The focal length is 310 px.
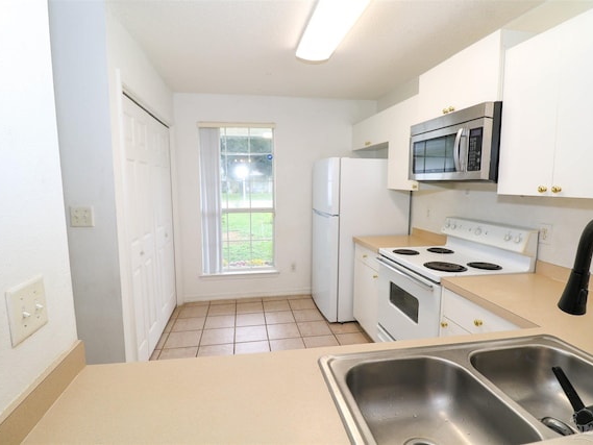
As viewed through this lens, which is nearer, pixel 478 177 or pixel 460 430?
pixel 460 430

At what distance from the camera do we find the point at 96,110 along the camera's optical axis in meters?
1.68

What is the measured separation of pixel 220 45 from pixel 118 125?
100cm

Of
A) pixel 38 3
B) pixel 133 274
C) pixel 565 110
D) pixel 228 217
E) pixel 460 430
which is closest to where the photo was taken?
pixel 38 3

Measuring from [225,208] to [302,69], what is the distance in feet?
5.92

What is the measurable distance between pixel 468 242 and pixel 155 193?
2.61 m

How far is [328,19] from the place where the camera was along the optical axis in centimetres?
179

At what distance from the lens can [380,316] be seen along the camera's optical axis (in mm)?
2476

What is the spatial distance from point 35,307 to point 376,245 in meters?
2.34

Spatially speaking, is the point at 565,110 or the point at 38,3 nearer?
the point at 38,3

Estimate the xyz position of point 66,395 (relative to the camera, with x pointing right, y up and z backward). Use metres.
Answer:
(-0.54, -0.41, -0.73)

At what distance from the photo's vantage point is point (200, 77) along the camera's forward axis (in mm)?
2972

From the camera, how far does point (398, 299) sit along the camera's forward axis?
2219 millimetres

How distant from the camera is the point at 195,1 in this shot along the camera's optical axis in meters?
1.75

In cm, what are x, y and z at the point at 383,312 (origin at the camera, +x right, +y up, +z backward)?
(67, -70, -243)

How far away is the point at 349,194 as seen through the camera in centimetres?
300

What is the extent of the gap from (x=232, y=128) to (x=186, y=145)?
0.57m

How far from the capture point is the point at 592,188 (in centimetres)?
126

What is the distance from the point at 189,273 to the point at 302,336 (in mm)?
1613

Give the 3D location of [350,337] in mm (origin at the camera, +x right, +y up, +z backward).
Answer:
(507, -1074, -2928)

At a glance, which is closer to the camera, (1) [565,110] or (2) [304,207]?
(1) [565,110]

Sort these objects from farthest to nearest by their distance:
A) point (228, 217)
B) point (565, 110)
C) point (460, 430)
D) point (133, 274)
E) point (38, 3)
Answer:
1. point (228, 217)
2. point (133, 274)
3. point (565, 110)
4. point (460, 430)
5. point (38, 3)

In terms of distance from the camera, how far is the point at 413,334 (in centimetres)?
201
